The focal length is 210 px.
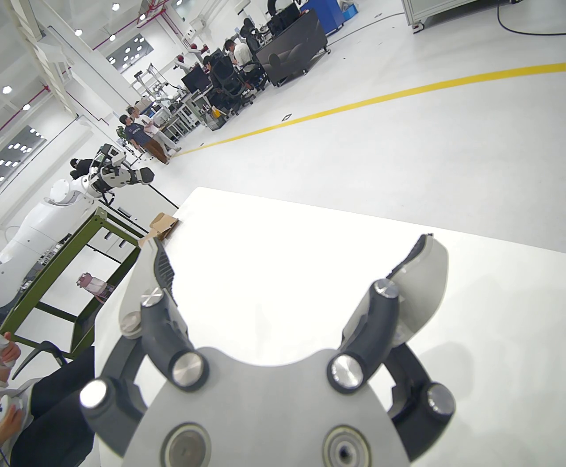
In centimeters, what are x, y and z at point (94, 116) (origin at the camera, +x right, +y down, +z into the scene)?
(-476.2, -269.0, 511.3)

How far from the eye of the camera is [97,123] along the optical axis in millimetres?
5214

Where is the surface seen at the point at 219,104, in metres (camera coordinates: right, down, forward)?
(-1.107, -2.190, 3.876)

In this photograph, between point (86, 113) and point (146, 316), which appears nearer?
point (146, 316)

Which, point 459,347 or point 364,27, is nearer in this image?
point 459,347

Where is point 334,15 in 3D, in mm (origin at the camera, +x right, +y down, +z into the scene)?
(965, -3568, 3428)

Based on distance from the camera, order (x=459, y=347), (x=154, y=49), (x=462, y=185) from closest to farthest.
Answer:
1. (x=459, y=347)
2. (x=462, y=185)
3. (x=154, y=49)

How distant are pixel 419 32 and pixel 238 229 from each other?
3.12 meters

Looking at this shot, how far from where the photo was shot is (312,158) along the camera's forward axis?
1720 millimetres

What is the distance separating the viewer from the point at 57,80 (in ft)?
13.92

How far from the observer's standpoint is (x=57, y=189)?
57.5 cm

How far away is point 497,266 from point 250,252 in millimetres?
357

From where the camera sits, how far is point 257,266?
38.5 centimetres

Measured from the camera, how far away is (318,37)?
2.90m

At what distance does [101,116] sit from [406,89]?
6.81 meters

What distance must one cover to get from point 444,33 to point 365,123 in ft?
4.61

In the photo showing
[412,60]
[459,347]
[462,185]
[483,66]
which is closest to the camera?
[459,347]

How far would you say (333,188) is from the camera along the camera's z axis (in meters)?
1.35

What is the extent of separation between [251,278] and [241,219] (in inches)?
7.15

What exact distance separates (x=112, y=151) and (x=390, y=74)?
2.30 m

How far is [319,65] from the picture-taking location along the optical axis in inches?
128.25

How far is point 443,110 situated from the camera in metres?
1.21

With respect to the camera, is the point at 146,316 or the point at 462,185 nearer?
the point at 146,316
